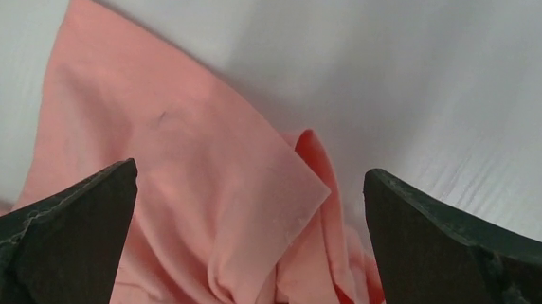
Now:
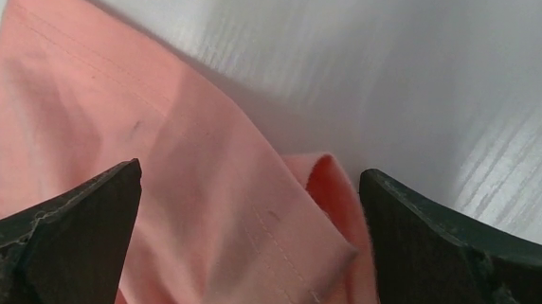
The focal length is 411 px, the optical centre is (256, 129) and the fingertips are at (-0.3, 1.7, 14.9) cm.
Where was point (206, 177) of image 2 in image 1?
[217, 151]
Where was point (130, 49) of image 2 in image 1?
[162, 58]
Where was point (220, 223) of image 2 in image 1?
[228, 183]
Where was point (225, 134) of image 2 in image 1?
[234, 120]
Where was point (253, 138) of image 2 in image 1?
[257, 122]
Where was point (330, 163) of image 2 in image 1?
[311, 134]
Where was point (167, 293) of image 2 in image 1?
[184, 242]
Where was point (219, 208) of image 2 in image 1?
[227, 171]
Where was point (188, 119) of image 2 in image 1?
[205, 111]
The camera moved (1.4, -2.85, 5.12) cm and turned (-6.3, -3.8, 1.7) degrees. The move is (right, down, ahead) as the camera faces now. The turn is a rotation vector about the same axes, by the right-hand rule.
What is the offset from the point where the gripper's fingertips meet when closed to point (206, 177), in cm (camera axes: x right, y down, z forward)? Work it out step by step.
In image 1: (217, 151)
Lens distortion: small
Corrected for the turn = (217, 151) rotated by (6.3, 3.8, -1.7) degrees = (244, 106)
Parallax in y = 106 - 177 = -71 px
Pixels from centre = 106 - 129 = -23 px
Depth = (focal length * move down - pixels from centre * move ahead) / parallax = (411 * (-2.85) - (-23) * 5.12) / (-71) = (-1171.35 - (-117.76)) / (-71) = -1053.59 / (-71) = 14.8 cm
Right of the camera = (x - centre x) * depth / focal length = (206 - 256) * 14.8 / 411 = -1.8 cm
Down from the camera = (y - centre y) * depth / focal length = (177 - 129) * 14.8 / 411 = 1.7 cm
Offset = (right, down, depth) - fingertips = (-1.8, 1.7, 14.8) - (-0.3, 1.7, 14.9) = (-1.5, 0.0, -0.1) cm
Between the fingers? yes
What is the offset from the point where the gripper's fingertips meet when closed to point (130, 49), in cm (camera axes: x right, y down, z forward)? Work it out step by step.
In image 1: (162, 58)
Lens distortion: small
Corrected for the turn = (162, 58) rotated by (6.3, 3.8, -1.7) degrees = (186, 14)
Parallax in x = 186 - 130 = 56 px
Pixels from centre = 186 - 256 = -70 px
Depth = (focal length * move right - pixels from centre * move ahead) / parallax = (411 * 1.4 - (-70) * 5.12) / 56 = (575.4 - (-358.4)) / 56 = 933.8 / 56 = 16.7 cm
Right of the camera = (x - centre x) * depth / focal length = (130 - 256) * 16.7 / 411 = -5.1 cm
Down from the camera = (y - centre y) * depth / focal length = (49 - 129) * 16.7 / 411 = -3.3 cm
Offset = (right, down, depth) - fingertips = (-5.1, -3.3, 16.7) - (-0.3, 1.7, 14.9) = (-4.8, -5.0, 1.8) cm
Between the fingers? no
